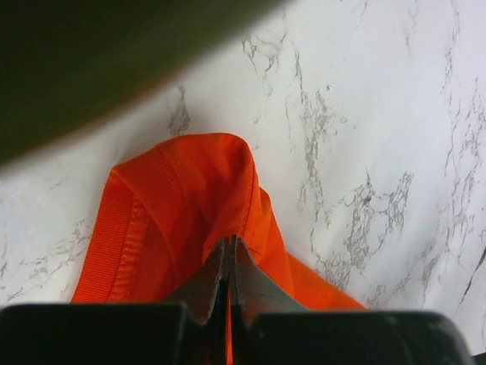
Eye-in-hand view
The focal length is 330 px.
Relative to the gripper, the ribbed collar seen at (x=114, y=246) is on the left.
